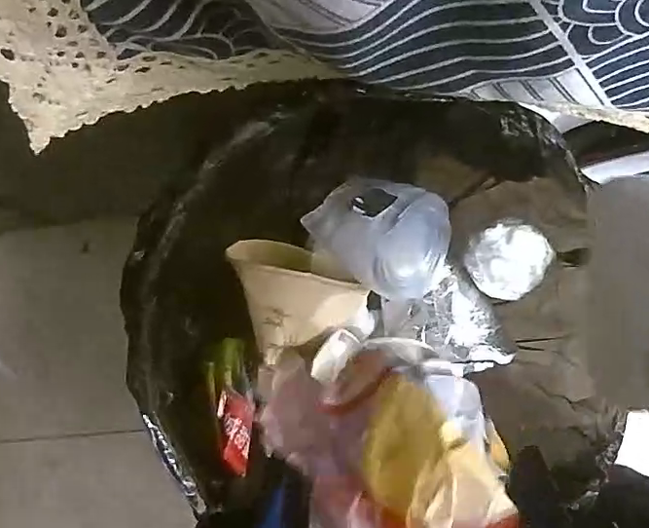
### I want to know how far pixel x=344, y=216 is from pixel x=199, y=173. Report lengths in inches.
3.8 in or so.

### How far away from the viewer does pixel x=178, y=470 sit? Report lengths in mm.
231 mm from the camera.

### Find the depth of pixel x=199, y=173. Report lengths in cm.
23.1 cm from the camera.

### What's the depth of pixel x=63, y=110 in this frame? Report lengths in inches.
Looks like 8.2 in.

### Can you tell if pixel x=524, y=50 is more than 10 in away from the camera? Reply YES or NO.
NO

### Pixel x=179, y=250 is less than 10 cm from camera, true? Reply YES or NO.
NO

